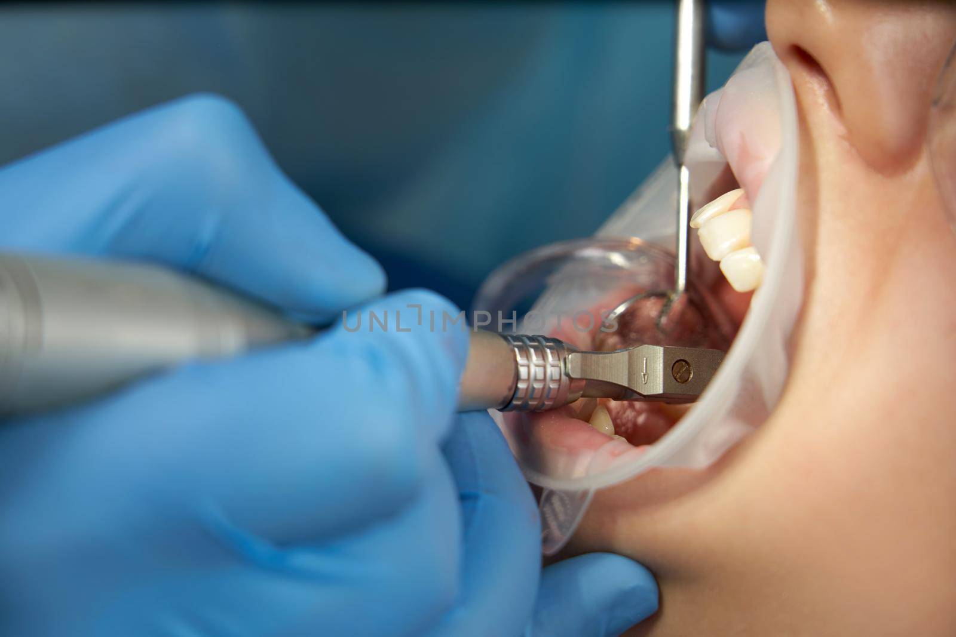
**Question:** quick q: the metal handpiece shaft located at [578, 374] farther from cam than point [13, 547]?
A) Yes
B) No
**Answer:** A

**Question:** quick q: point [266, 461] farther from cam than point [499, 534]?
A) Yes
B) No
**Answer:** B

**Question:** How far from the camera would you say point [675, 477] is?
A) 0.160m
B) 0.237m
**Answer:** B

**Question:** Using depth, how far is the metal handpiece shaft located at [578, 374] from point [499, 534]?
A) 0.020m
B) 0.011m
C) 0.036m
**Answer:** C

